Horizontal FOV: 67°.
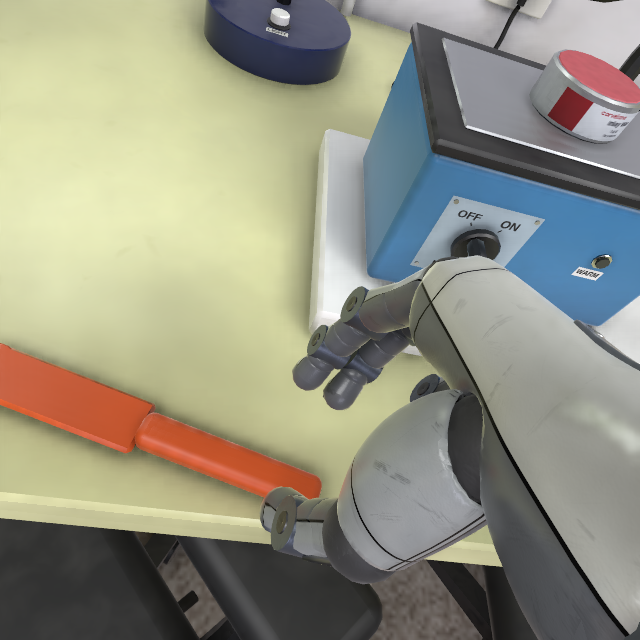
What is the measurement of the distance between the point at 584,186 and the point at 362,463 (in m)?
0.211

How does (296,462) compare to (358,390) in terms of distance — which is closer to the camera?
(358,390)

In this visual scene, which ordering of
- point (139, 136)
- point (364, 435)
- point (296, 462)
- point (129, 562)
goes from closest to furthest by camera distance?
point (296, 462) → point (364, 435) → point (139, 136) → point (129, 562)

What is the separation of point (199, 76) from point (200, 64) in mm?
21

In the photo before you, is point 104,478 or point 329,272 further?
point 329,272

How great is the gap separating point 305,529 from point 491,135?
207 mm

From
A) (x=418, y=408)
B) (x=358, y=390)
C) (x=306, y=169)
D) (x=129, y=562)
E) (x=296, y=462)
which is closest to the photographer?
(x=418, y=408)

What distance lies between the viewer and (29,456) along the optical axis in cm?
22.2

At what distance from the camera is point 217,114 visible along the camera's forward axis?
16.35 inches

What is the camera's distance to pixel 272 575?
302 mm

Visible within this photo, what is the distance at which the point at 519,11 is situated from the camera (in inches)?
23.89

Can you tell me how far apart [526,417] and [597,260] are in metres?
0.250

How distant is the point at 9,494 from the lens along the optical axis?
0.695ft

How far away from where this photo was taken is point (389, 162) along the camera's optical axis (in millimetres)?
306

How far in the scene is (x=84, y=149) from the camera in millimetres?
347

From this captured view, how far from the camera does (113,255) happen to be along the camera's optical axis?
11.82 inches

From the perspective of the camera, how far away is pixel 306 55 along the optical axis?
0.457 metres

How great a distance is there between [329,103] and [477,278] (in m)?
0.412

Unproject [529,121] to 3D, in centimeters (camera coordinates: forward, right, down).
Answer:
(26.2, 11.5, -10.9)

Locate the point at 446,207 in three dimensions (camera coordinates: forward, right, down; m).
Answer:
(0.261, 0.069, -0.061)

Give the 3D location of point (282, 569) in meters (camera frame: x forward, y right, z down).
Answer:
(0.306, -0.024, 0.159)

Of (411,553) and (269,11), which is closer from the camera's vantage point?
(411,553)

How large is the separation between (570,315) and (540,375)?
28.3 cm
